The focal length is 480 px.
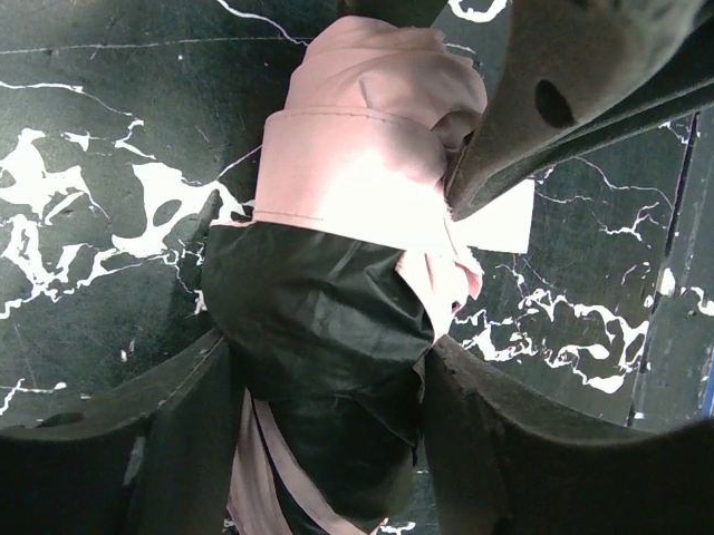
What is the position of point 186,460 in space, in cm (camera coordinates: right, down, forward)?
(-3.2, 3.6, 8.7)

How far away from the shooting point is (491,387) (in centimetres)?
9.2

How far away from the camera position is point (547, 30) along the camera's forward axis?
0.063 m

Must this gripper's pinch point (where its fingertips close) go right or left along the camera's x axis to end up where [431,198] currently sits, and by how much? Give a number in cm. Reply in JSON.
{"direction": "right", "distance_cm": 2.6}

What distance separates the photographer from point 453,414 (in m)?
0.099

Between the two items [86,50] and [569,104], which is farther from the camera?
[86,50]

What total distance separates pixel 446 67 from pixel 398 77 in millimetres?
12

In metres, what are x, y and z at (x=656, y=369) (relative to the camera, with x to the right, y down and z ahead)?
(0.159, 0.054, 0.261)

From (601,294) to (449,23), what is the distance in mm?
142

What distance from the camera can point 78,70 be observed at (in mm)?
124

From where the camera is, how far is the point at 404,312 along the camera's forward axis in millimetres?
110

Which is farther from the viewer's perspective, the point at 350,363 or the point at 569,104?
the point at 350,363

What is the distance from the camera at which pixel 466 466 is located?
89mm

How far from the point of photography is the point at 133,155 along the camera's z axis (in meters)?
0.132

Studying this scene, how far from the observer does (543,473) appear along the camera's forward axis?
5.7 centimetres

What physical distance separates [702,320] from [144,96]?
0.302 meters

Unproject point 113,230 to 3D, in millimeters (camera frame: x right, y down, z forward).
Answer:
(-68, -10, 131)

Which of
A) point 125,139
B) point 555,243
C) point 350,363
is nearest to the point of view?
point 350,363

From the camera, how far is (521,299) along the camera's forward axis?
0.681 ft

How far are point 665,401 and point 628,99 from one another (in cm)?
23.0

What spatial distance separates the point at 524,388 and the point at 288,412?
5.3 cm

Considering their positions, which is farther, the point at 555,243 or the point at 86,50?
the point at 555,243

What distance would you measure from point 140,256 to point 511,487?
4.44 inches

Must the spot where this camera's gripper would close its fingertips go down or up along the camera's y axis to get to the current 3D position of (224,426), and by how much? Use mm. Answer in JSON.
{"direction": "down", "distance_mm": 19}

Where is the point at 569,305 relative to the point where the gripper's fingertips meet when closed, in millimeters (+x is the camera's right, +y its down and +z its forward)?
(105, -2, 73)

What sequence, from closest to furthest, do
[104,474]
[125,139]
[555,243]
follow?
[104,474]
[125,139]
[555,243]

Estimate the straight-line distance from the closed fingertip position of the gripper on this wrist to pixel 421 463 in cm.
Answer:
7.8
